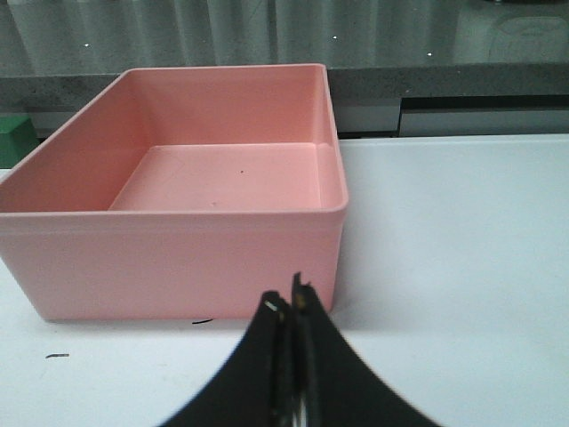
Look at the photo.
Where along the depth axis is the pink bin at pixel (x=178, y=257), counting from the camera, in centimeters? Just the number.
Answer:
28.6
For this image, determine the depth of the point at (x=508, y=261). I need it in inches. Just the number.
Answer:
14.6
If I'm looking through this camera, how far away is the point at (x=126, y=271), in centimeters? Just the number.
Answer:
29.5
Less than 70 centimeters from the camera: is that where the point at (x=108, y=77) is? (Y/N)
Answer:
Y
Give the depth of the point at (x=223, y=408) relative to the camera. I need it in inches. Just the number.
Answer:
2.6
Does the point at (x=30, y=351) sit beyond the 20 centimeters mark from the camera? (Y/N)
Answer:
Y
